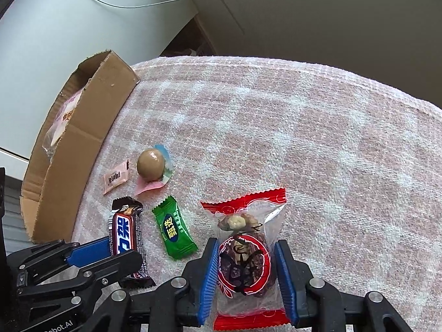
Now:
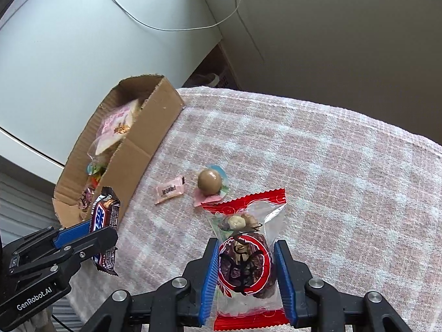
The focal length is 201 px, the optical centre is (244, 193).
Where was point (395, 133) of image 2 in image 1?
[393, 95]
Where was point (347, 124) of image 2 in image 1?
[328, 82]
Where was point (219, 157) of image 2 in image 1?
[166, 133]
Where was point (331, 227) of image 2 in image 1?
[305, 221]
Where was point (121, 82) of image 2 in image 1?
[80, 65]
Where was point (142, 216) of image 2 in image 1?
[93, 209]
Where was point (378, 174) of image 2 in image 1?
[372, 146]
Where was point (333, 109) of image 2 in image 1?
[309, 65]
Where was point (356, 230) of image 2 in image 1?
[342, 226]
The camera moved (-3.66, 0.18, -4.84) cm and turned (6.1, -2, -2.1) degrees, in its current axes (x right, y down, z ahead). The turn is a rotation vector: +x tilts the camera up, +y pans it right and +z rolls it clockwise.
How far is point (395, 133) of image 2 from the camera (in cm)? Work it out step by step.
Match in image 1: (393, 95)
Lens distortion: too large to triangulate
Estimated depth: about 17.5 cm
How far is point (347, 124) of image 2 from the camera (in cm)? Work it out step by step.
Match in image 1: (328, 82)
Lens distortion: too large to triangulate
Estimated depth: about 19.4 cm
